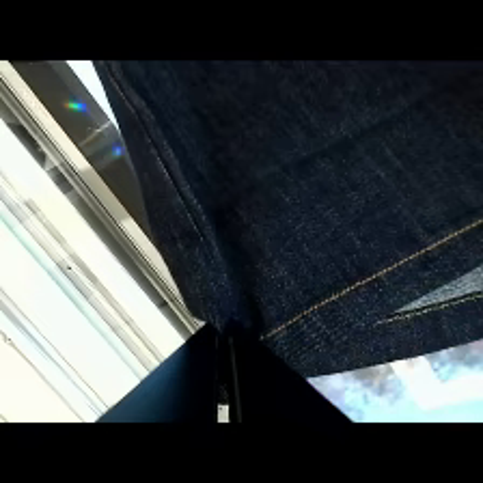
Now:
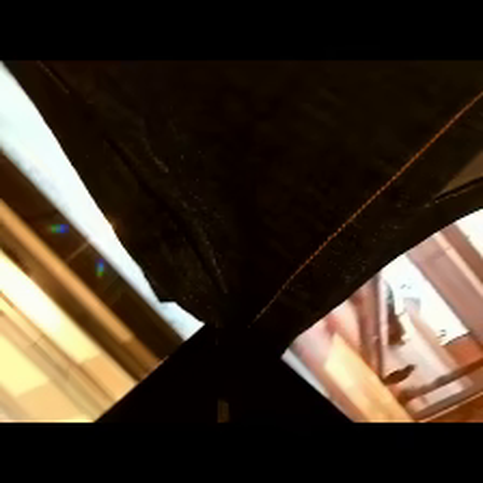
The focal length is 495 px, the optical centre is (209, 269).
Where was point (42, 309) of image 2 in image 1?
out of view
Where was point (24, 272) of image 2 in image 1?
out of view
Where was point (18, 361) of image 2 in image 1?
out of view
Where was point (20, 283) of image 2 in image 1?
out of view
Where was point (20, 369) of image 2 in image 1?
out of view
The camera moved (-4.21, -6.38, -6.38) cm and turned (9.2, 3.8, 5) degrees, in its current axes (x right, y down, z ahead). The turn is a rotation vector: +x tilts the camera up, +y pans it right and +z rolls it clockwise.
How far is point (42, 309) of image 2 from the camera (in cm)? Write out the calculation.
In image 1: out of view, so can't triangulate
Depth: about 41.7 cm
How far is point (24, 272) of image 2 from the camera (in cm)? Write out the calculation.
In image 1: out of view, so can't triangulate
Depth: about 40.9 cm
